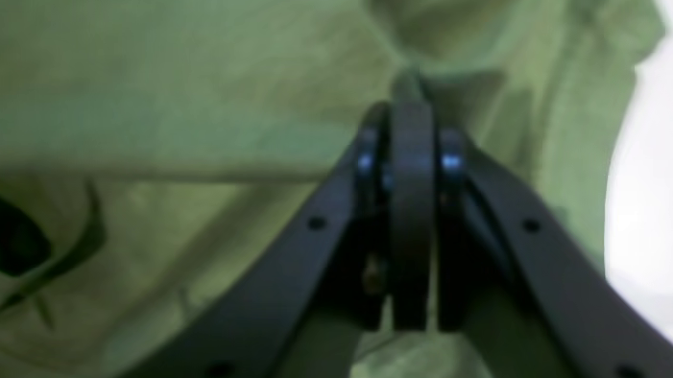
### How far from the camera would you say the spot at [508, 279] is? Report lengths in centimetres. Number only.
7

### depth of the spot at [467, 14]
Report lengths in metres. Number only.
0.14

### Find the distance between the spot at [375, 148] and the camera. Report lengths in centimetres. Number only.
10

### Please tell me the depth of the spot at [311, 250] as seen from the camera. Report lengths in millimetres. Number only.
80

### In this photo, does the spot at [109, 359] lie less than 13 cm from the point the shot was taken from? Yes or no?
No.

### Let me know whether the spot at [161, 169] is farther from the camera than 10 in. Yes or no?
No.

